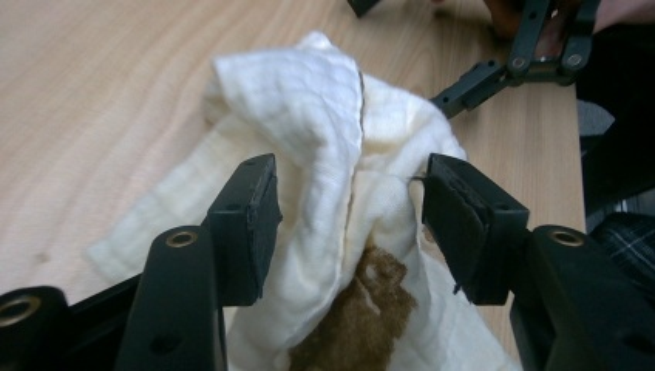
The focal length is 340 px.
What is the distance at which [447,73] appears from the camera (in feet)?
0.729

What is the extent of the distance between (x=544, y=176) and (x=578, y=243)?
15.8 cm

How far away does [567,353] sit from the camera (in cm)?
5.3

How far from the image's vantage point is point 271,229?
0.298 feet

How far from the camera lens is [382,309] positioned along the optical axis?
9.2 centimetres

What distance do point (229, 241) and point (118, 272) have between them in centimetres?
7.8

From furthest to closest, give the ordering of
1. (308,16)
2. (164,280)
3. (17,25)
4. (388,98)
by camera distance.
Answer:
(308,16)
(17,25)
(388,98)
(164,280)

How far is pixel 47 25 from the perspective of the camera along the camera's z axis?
16.3 cm

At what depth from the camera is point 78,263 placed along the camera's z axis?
12.2cm

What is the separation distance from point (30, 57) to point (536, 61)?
24.3cm

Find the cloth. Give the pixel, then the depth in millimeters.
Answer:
(309, 132), 103 millimeters

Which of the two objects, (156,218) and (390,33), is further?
(390,33)

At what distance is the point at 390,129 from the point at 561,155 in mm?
168

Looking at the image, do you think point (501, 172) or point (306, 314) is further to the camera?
point (501, 172)

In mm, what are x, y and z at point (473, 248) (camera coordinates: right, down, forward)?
(34, 15, 78)

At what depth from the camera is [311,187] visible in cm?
9.6

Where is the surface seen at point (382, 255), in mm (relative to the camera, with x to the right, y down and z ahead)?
(15, 20, 95)

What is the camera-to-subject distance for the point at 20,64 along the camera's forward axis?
0.151 metres
